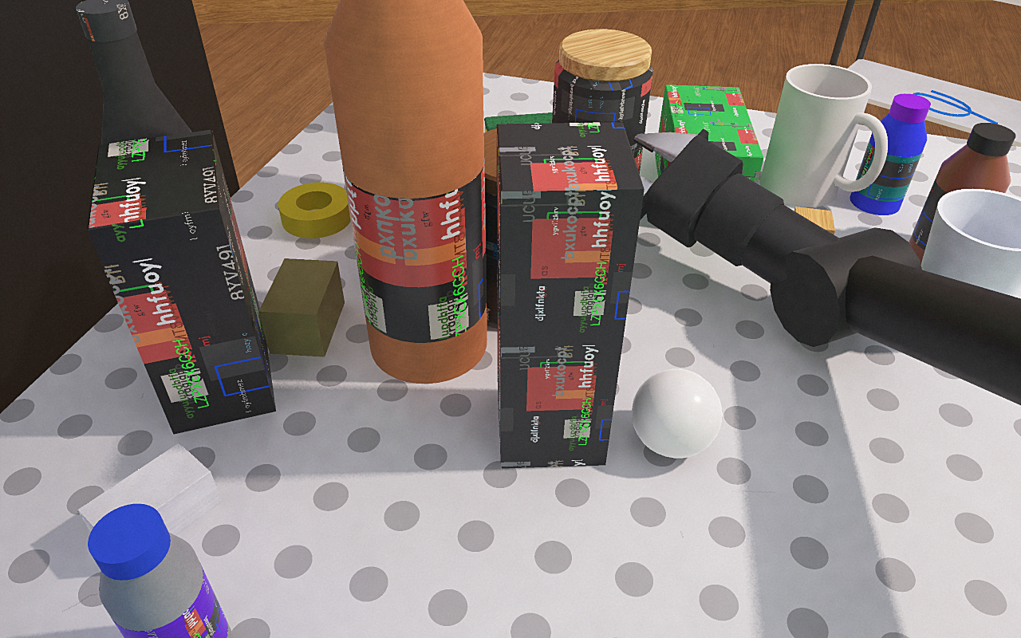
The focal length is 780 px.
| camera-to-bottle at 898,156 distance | 68.6 cm |
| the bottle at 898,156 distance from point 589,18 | 291.6 cm |
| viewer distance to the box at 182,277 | 44.8 cm |
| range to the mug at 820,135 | 68.8 cm |
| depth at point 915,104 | 67.0 cm |
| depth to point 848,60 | 305.8 cm |
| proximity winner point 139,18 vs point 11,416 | point 11,416 |
